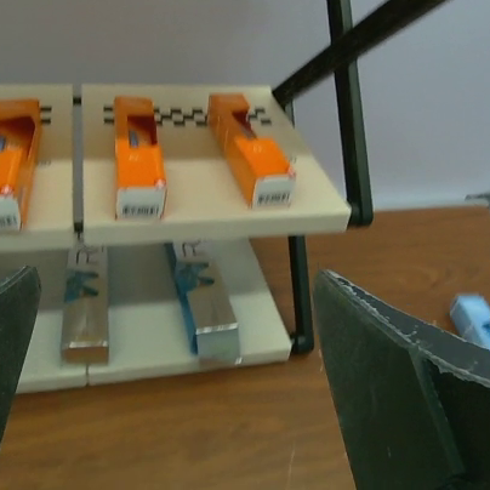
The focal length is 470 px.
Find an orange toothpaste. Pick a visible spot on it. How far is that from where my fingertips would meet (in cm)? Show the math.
Where the fingertips would meet: pixel (174, 281), depth ≈ 14.8 cm
Orange toothpaste: pixel (261, 169), depth ≈ 39.0 cm
Ahead = object depth − fingertip depth = 39.0 − 14.8 = 24.2 cm
Right of the fingertips ≈ 5.8 cm
Down from the fingertips ≈ -5.2 cm
Straight-line distance = √(ahead² + right² + down²) = √(24.2² + 5.8² + (-5.2)²) = 25.4 cm
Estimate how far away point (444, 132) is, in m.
0.78
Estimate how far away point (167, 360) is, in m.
0.51
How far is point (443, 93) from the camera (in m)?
0.73
